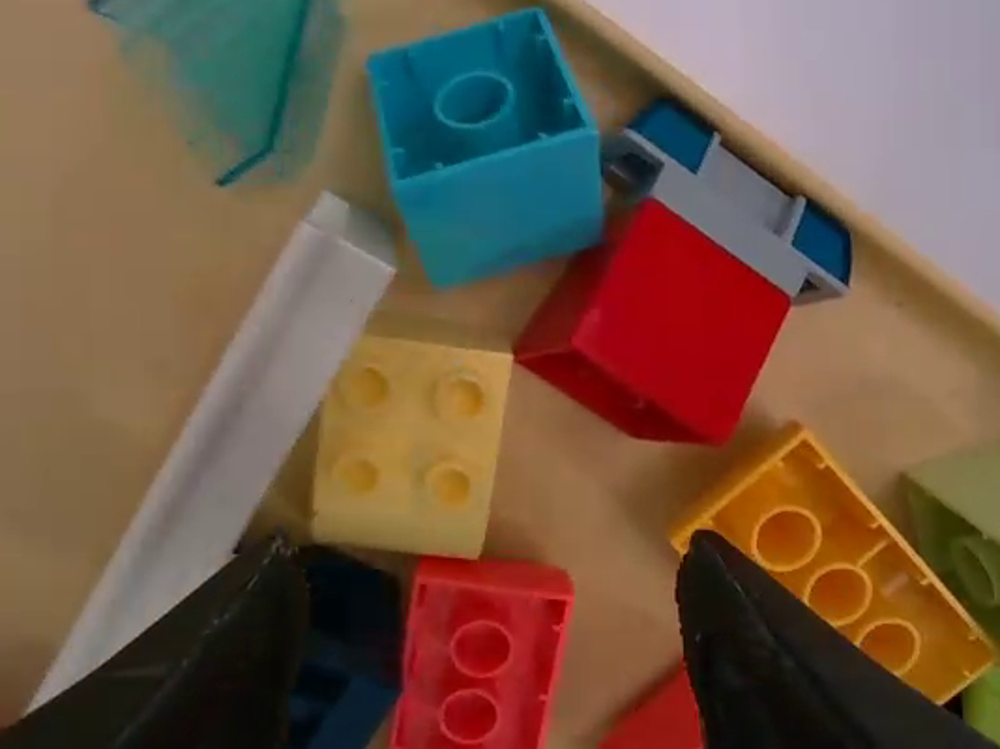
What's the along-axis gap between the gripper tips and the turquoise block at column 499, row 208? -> 4.2 cm.
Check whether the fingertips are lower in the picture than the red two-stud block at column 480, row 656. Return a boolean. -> False.
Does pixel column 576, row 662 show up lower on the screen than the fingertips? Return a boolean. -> True.
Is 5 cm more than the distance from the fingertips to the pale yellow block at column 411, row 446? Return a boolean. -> True
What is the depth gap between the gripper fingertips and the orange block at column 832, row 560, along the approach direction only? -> 3.2 cm.
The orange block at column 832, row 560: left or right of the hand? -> Right.
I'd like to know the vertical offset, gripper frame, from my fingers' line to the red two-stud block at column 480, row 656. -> 5.6 cm down.
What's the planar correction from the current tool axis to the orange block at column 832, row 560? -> 6.5 cm right; 3.1 cm down.
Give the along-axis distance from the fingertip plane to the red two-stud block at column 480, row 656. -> 3.1 cm.
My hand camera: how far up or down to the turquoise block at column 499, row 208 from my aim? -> 3.5 cm up.
